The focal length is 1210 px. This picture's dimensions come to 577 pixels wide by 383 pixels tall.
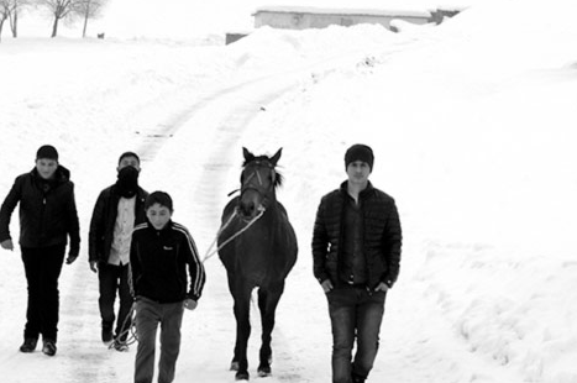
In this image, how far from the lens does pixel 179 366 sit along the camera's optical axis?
12.1 m

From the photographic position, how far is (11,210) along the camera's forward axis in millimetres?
12827

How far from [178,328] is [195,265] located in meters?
0.57

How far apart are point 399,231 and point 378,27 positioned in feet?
176

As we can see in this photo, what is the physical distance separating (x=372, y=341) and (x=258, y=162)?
2.34 metres

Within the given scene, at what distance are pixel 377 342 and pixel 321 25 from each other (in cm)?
6657

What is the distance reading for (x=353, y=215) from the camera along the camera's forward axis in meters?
10.3

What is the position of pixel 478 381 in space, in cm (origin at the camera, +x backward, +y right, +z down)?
(-1124, 174, 173)

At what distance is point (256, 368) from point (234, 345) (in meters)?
1.22

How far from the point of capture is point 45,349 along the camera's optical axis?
12.5m

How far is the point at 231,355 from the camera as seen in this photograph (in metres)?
12.6

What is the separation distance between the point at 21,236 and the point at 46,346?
1251 mm

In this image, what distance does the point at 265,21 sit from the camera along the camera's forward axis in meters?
78.3

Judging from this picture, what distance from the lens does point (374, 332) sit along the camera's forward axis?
34.3 ft

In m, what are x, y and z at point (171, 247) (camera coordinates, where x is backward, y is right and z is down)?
(-10.58, -1.03, 0.49)

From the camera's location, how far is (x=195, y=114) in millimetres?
33130

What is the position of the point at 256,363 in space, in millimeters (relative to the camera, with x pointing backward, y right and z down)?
(-12147, -322, 1713)

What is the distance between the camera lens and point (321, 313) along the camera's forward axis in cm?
1485
